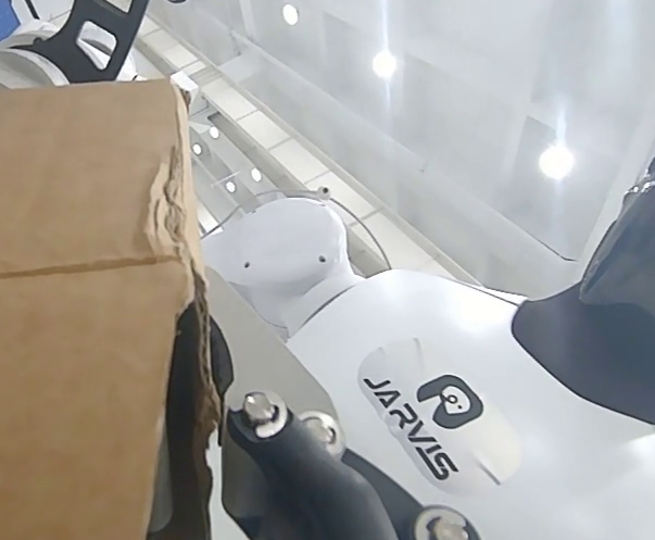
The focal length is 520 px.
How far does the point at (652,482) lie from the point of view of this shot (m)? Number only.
0.330
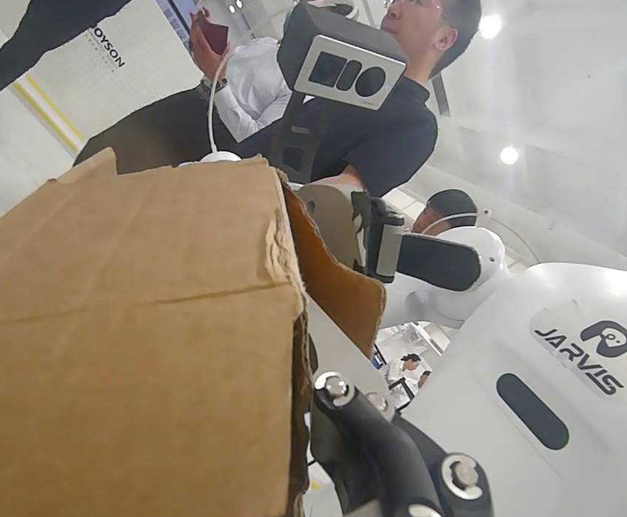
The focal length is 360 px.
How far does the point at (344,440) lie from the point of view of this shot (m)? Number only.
0.080
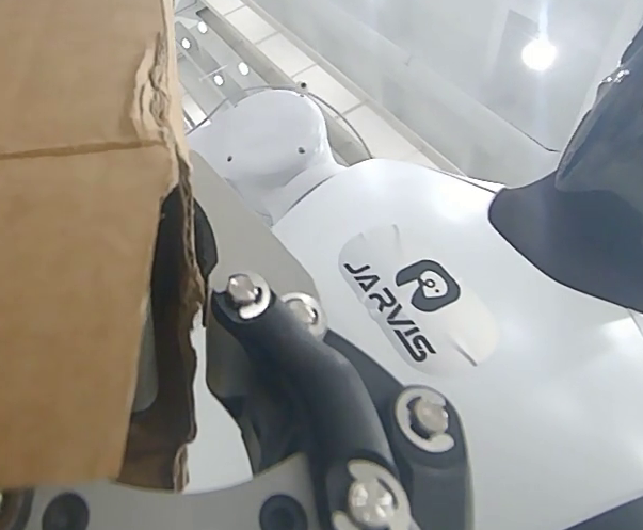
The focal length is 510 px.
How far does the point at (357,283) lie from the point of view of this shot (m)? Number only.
0.340
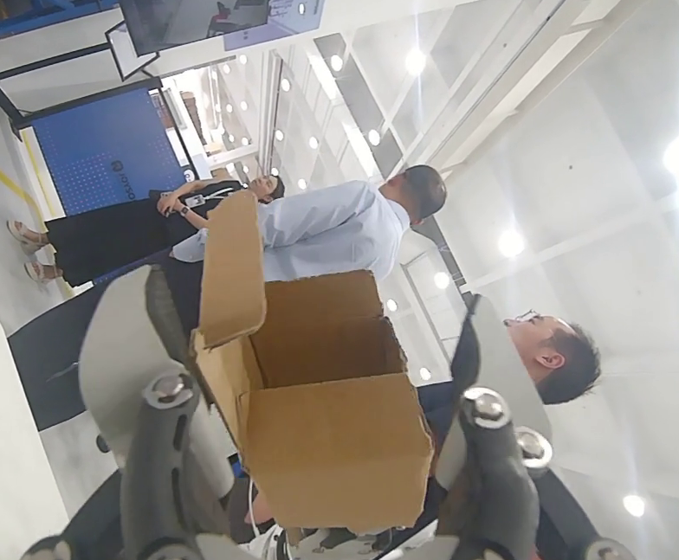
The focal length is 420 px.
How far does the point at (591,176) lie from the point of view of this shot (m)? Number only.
4.110
